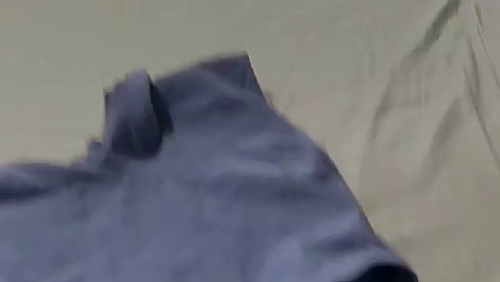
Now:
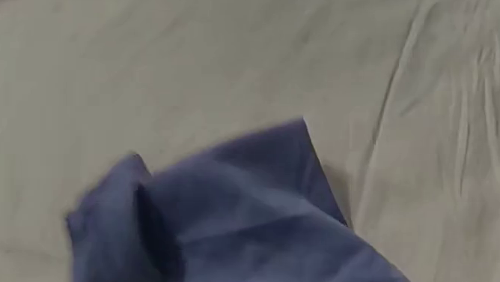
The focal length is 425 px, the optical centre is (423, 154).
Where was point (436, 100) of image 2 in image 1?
[330, 57]
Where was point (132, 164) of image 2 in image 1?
[141, 73]
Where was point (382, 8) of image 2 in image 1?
[300, 8]
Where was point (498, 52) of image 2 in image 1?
[380, 34]
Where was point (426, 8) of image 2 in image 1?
[332, 9]
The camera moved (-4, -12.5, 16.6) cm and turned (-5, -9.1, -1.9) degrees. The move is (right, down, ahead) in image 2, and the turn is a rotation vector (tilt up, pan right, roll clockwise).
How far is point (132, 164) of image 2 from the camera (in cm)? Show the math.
Match in image 1: (141, 73)
Lens distortion: too large to triangulate
Estimated depth ≈ 21.5 cm
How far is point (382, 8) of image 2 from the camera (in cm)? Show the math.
Match in image 1: (300, 8)
Lens distortion: too large to triangulate
Estimated depth ≈ 47.0 cm
